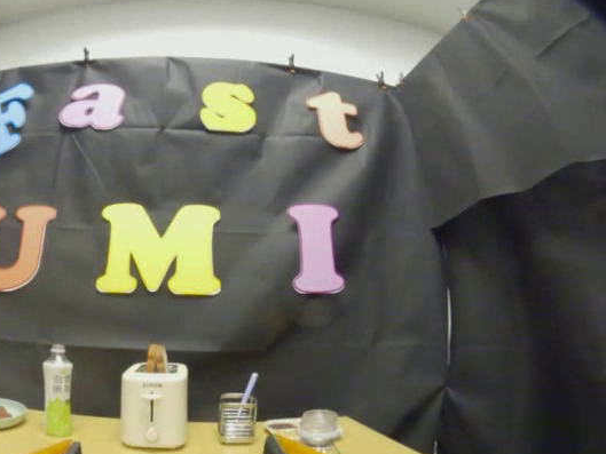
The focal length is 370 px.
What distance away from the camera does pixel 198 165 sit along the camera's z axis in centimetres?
108.5

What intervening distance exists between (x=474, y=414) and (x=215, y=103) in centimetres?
135.3

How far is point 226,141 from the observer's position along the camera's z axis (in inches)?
45.07

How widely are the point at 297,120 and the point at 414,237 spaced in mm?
579

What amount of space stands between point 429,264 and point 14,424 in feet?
3.863

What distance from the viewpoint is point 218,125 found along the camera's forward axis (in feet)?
3.803

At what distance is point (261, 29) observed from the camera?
58.57 inches

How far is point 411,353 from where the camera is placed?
3.282 feet

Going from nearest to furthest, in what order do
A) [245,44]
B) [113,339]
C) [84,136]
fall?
[113,339], [84,136], [245,44]

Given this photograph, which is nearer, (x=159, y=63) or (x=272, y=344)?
(x=272, y=344)

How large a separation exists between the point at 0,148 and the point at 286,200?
0.969 meters

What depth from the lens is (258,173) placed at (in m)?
1.137

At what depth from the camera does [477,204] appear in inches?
38.13

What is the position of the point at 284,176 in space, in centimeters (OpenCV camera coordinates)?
(-5.0, -17.9, 114.5)

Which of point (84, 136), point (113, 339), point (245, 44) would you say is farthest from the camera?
point (245, 44)

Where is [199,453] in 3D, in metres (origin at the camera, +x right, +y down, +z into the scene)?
(-0.151, 0.448, 0.507)

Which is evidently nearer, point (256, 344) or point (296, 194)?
point (256, 344)

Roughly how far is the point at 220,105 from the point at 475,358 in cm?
118.6

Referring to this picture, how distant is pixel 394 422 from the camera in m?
0.921

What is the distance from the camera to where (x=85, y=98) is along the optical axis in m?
1.067

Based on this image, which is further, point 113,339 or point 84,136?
point 84,136

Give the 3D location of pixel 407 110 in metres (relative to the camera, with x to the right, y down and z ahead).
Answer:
(0.431, -0.515, 1.307)

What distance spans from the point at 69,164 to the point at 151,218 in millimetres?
347
